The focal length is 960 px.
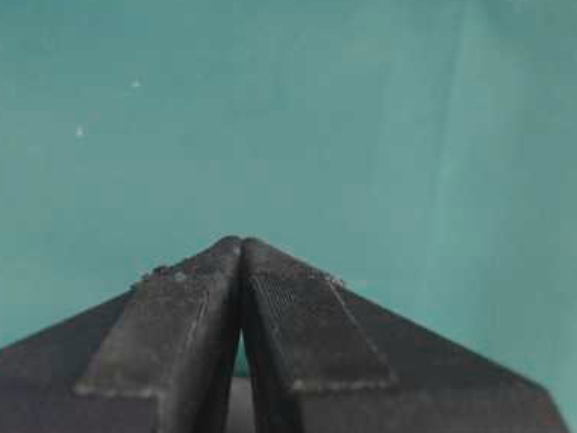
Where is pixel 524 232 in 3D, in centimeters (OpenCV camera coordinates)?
(7.5, 0.5, 31.3)

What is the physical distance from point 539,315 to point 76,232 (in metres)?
0.152

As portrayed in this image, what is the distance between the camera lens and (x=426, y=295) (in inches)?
12.30

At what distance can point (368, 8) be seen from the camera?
29.7cm

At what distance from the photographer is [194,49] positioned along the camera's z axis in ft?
0.960

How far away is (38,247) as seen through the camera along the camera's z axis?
0.972ft

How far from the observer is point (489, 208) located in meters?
0.311

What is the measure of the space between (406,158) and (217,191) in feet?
0.198

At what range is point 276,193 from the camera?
302mm

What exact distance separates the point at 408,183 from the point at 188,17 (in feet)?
0.281

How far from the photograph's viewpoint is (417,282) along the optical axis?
1.022 feet

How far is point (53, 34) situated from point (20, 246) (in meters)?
0.066

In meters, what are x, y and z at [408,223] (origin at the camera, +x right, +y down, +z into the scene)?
(0.038, 0.002, 0.308)

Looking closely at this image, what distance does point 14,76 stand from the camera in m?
0.288

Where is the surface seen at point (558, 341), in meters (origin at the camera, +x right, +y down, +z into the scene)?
(0.088, 0.041, 0.320)

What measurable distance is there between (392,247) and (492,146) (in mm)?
45

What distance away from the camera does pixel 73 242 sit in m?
0.297

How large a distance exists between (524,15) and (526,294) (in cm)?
8.8
